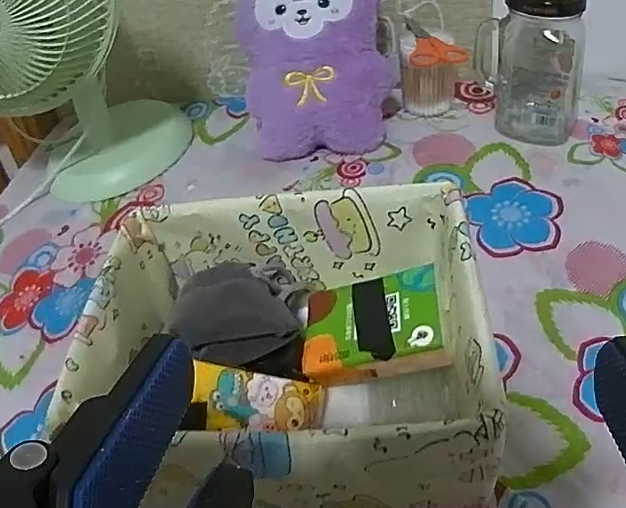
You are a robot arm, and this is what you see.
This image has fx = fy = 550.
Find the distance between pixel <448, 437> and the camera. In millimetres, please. 192 mm
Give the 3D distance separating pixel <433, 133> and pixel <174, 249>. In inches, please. 11.4 in
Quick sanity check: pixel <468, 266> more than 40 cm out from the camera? no
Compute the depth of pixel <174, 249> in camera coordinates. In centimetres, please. 33.6 cm
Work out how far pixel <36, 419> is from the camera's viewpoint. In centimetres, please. 33.9 cm
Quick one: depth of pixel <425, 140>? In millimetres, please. 499 mm
